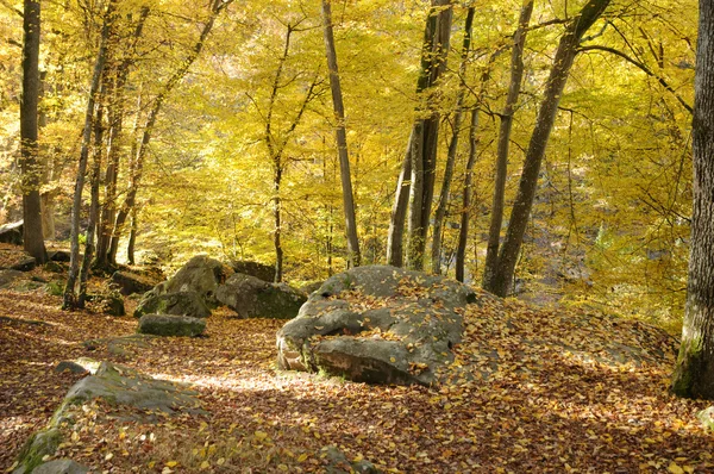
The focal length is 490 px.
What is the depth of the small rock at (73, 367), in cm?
578.9
